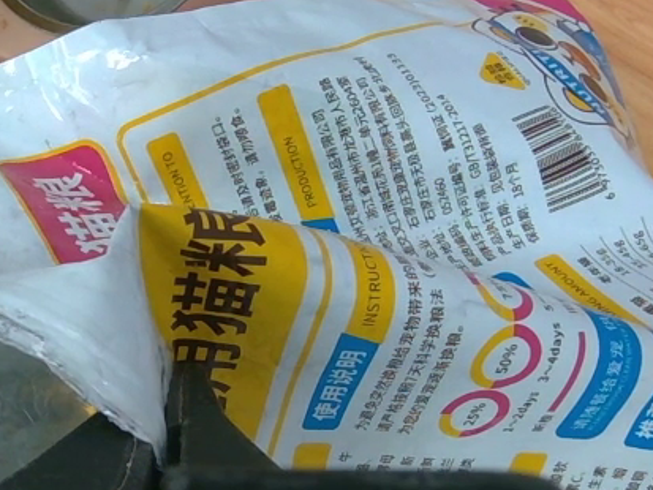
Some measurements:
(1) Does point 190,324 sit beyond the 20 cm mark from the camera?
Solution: no
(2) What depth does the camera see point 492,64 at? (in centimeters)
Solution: about 25.7 cm
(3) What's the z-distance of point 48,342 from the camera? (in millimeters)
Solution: about 95 mm
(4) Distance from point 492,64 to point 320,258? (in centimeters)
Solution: about 13.6 cm
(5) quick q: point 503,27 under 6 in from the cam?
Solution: no
